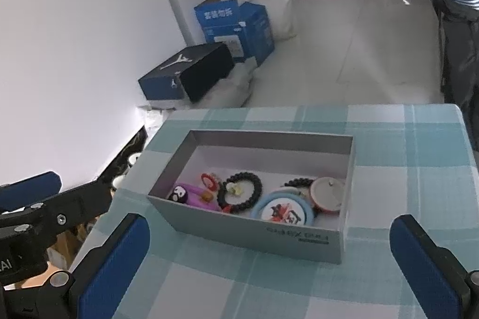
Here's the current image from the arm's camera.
If the picture stays fixed, which way must the frame move to put the round pin badge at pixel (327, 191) in the centre, left or right? Answer in JSON.
Answer: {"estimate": "right"}
If this photo were printed and then turned round through a half circle, which side would the round pin badge be on, left or right? Answer in JSON.
Answer: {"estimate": "left"}
